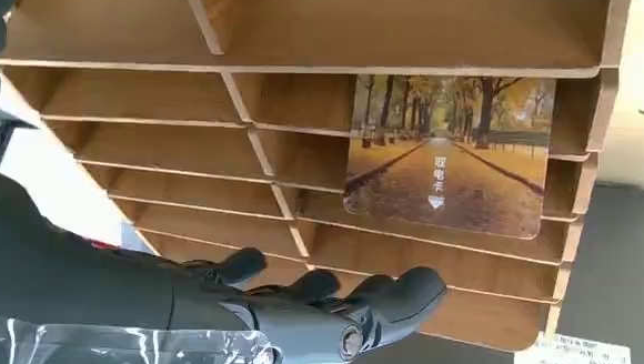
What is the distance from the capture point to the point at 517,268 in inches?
7.21

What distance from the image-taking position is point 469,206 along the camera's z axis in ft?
0.426

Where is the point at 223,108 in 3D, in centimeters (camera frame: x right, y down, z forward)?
(-3.3, -2.5, 16.2)

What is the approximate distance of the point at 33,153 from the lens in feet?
7.952

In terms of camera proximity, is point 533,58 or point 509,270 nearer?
point 533,58

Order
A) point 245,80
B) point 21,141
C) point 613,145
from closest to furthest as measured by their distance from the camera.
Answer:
point 245,80
point 613,145
point 21,141

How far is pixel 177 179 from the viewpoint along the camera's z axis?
0.221 meters

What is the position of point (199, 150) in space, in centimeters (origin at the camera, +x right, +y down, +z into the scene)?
(-4.9, -1.3, 19.2)

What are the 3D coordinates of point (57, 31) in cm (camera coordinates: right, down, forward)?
(-9.3, -5.3, 16.5)

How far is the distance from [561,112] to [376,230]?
0.077 meters

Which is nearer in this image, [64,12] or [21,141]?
[64,12]

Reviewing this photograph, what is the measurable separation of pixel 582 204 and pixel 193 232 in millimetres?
171

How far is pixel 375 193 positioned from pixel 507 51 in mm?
53

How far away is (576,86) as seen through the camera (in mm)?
125

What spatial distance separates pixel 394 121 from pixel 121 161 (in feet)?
0.410

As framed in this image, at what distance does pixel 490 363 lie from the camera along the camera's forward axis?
0.314 metres

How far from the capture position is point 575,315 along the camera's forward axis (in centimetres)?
32.0

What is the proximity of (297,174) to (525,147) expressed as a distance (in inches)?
3.05

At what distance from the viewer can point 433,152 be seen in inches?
5.21

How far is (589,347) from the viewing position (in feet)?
1.002

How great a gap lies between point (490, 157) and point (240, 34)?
7.8 cm

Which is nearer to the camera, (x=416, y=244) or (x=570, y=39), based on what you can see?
(x=570, y=39)

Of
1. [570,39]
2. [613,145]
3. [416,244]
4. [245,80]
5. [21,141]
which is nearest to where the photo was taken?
[570,39]
